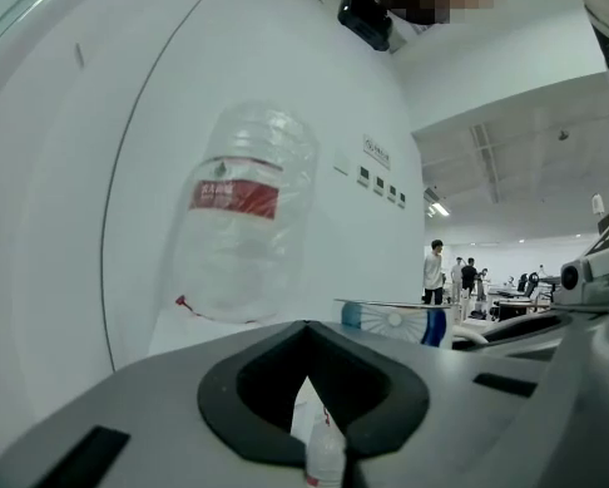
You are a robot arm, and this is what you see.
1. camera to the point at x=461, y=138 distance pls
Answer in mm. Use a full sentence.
From the viewpoint of this photo, the point at x=461, y=138 is 2323 millimetres away.
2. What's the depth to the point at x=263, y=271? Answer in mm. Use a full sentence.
The z-distance from the camera to the point at x=263, y=271 is 309 millimetres.
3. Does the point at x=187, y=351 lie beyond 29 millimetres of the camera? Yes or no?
Yes
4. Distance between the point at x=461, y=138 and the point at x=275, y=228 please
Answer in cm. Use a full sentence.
A string stretched from the point at x=461, y=138 to the point at x=275, y=228 would measure 373.6 centimetres.
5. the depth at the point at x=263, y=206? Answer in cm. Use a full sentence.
Measured from the camera, the point at x=263, y=206 is 30.4 centimetres away.
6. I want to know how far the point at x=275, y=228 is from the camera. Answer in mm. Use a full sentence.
Seen from the camera, the point at x=275, y=228 lies at a depth of 317 millimetres.
